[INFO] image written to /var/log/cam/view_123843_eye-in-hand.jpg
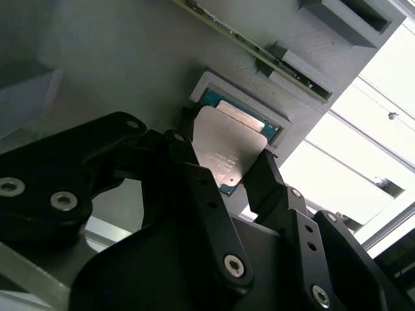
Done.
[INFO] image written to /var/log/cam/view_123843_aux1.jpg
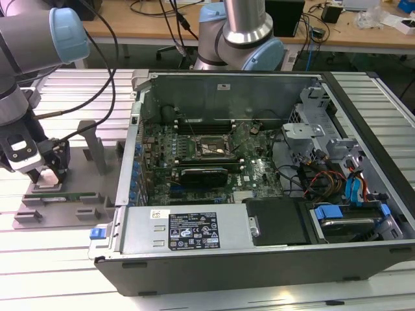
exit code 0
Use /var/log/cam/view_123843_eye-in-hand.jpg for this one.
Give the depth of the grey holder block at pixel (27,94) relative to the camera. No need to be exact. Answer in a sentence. The grey holder block at pixel (27,94) appears at a camera distance of 12 centimetres.
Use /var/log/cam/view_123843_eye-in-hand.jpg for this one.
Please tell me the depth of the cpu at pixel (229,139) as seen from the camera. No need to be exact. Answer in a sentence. Along the camera's viewing axis, the cpu at pixel (229,139) is 14 centimetres out.
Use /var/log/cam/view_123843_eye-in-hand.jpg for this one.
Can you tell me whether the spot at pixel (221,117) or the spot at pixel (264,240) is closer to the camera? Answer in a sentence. Of the two, the spot at pixel (221,117) and the spot at pixel (264,240), the one nearest the camera is the spot at pixel (264,240).
